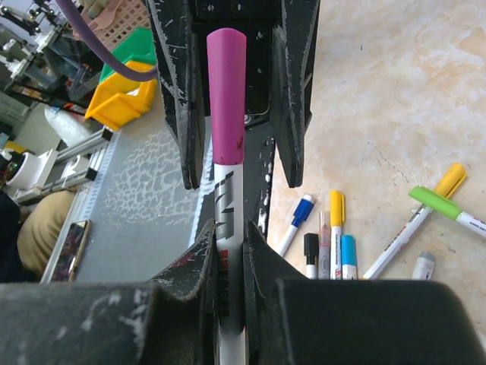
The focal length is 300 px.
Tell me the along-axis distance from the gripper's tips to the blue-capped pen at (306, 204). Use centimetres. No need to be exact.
12
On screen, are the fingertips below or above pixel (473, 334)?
Above
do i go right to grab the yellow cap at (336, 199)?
Yes
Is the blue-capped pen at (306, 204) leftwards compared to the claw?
No
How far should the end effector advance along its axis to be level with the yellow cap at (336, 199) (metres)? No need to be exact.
0.11
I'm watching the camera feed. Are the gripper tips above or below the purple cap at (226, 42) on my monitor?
Below
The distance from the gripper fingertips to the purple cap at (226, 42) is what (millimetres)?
87
